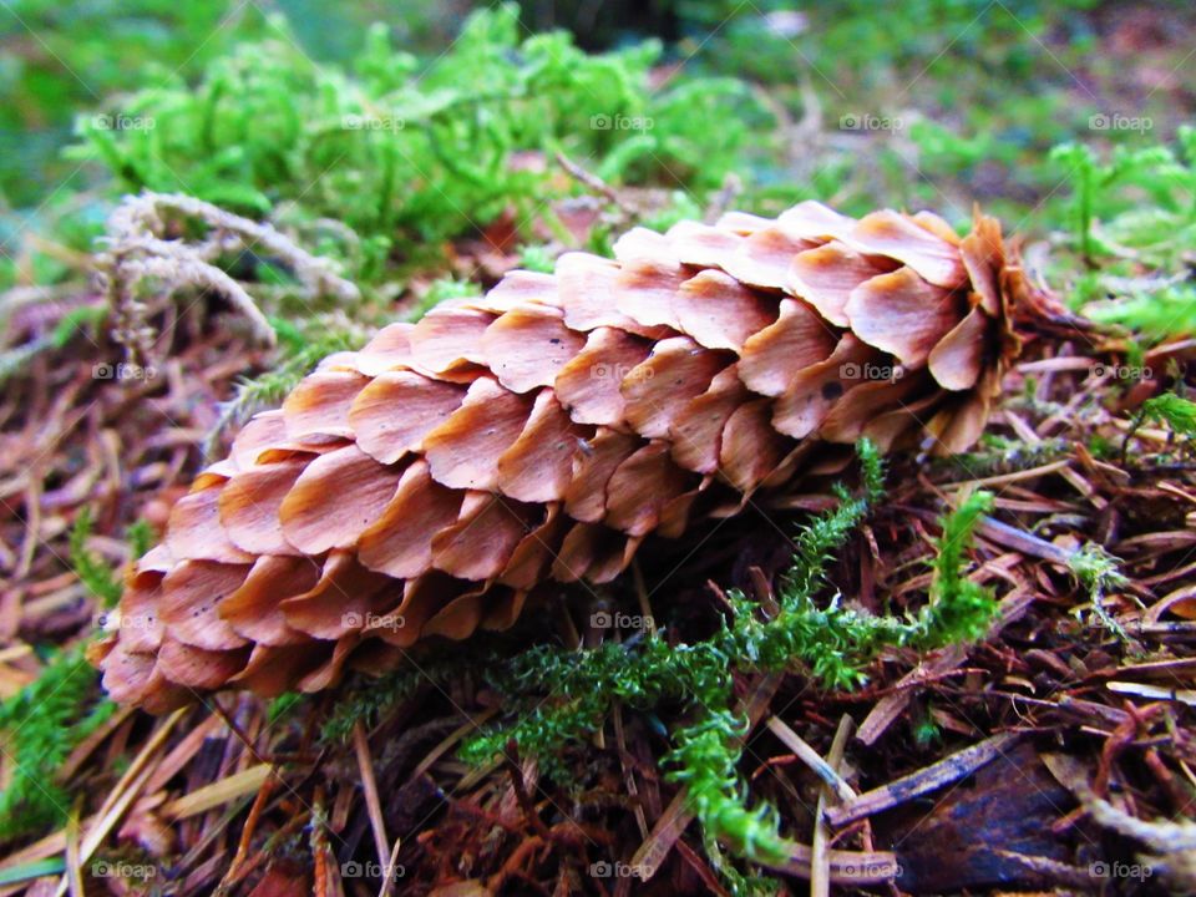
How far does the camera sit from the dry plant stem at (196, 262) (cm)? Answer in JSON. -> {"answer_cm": 13.9}
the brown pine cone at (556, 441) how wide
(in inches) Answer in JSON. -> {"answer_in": 1.3}
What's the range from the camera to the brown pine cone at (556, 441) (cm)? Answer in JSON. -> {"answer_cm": 11.0}
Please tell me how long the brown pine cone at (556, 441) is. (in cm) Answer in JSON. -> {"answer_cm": 10.9}
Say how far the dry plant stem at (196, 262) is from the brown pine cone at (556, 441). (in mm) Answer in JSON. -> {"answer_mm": 63}
